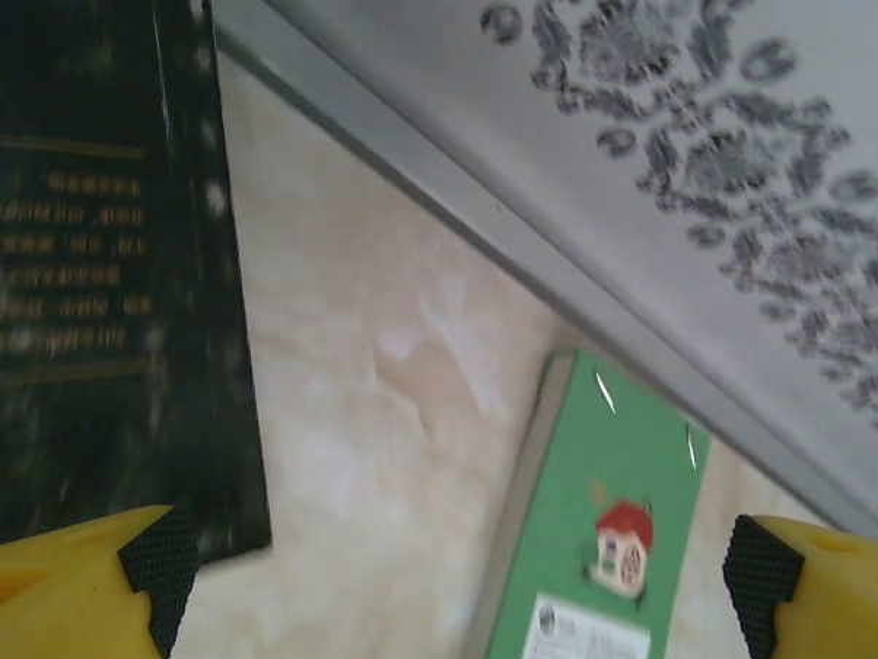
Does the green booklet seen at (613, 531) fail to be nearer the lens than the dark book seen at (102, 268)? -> yes
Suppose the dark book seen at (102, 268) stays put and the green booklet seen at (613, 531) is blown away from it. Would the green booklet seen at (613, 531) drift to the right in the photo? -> yes
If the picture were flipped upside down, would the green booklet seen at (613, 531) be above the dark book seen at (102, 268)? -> yes
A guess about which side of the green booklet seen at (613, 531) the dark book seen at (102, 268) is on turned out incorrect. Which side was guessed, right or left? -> right
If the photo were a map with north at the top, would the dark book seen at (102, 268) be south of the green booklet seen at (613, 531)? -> no
